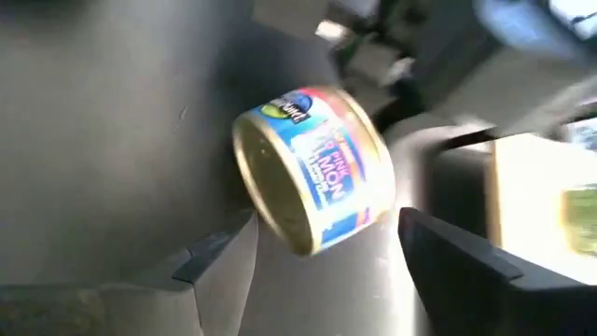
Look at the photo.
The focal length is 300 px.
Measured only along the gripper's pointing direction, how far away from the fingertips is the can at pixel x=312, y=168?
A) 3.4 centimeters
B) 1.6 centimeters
B) 1.6 centimeters

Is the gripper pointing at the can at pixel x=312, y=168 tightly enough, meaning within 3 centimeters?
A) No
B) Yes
B) Yes

